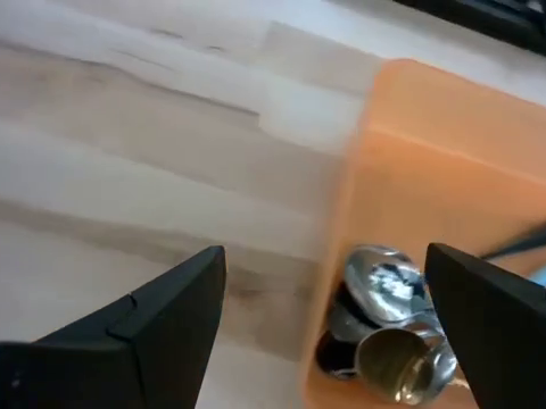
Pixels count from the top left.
(1) Compute the depth of the point at x=106, y=114 in camera coordinates.
Solution: 9.6 inches
(2) Depth estimate for the orange tray at x=484, y=159, please.
Solution: 10.2 inches
(3) Please report the distance between the lens and the point at x=276, y=300.
Solution: 9.0 inches
